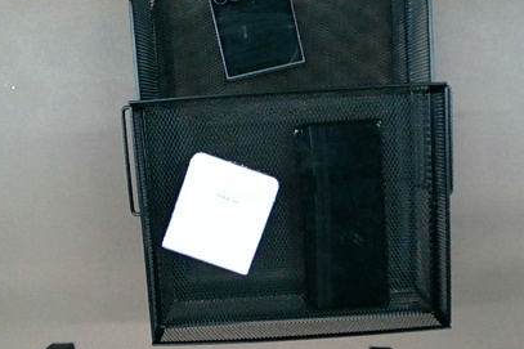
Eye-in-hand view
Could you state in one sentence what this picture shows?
The picture shows black mesh trays holding a white, roughly square object and dark rectangular objects.
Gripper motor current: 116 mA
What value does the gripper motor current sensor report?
The gripper motor current is reported as 116 mA.
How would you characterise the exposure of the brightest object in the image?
Overexposed, with little surface detail.
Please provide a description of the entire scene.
Two black wire mesh trays are seen from above against a plain greyish surface. The nearer tray contains a white, roughly square object with rounded corners and a long black rectangular object. The farther tray, partly cut off by the top of the picture, holds a dark object with a lighter edge.
I need the width of the object at (344, 213). Roughly is fine. Tell me briefly.
Approximately 7 cm.
